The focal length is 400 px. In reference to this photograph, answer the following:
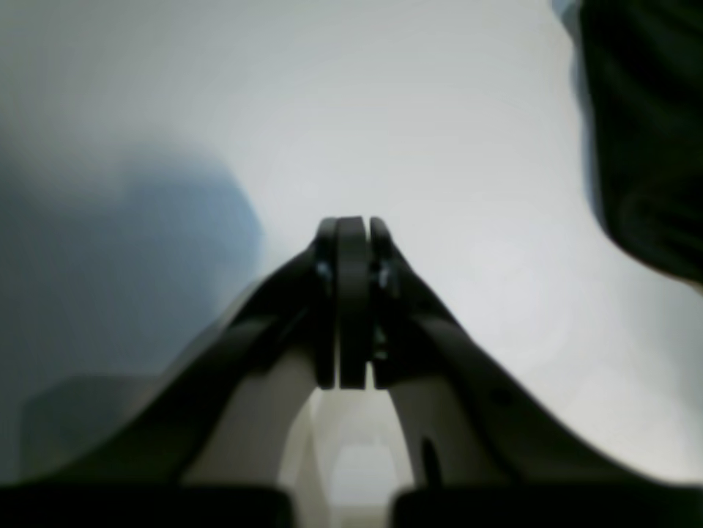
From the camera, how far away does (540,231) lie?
0.574ft

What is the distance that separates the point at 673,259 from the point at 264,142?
7.34 inches

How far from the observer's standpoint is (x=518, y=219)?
175 mm

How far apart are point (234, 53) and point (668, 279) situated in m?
0.217

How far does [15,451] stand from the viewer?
150 mm

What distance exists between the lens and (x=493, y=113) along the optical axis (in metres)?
0.179

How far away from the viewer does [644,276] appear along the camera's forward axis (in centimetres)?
17.6

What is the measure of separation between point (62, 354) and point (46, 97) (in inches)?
4.30

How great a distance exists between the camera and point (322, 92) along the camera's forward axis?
0.572ft

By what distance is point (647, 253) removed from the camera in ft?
0.577

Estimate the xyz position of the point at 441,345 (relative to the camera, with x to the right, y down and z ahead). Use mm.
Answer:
(16, 15, 71)

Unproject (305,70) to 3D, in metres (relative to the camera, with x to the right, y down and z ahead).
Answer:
(-0.020, -0.085, 0.176)

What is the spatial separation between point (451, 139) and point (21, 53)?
0.629 feet

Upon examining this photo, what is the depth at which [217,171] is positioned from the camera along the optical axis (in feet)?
0.552
